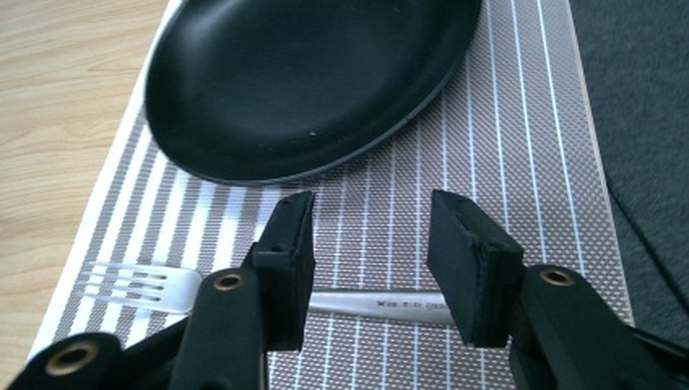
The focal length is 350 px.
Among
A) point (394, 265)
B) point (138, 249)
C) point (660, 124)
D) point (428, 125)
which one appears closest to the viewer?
point (394, 265)

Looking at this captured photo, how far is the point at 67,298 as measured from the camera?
0.217 meters

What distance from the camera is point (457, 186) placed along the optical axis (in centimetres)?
16.8

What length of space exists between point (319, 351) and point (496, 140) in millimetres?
129

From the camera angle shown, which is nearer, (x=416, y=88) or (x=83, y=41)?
(x=416, y=88)

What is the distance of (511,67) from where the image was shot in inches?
7.23

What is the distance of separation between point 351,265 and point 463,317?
0.092 meters

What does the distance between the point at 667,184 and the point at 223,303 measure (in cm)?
97.0

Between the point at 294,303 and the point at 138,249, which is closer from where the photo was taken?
the point at 294,303

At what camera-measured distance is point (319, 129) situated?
19.5 cm

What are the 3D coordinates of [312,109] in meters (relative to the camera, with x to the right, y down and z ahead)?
(-0.018, -0.049, 0.202)

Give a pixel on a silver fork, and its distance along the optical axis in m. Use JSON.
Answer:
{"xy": [142, 285], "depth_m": 0.202}

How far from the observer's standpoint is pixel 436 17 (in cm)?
19.3

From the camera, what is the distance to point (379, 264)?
0.540 feet

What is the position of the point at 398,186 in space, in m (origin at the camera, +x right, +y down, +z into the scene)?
(0.027, -0.004, 0.177)

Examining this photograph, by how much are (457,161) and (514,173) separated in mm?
26

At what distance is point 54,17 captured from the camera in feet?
1.247

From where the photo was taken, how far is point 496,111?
0.177 m
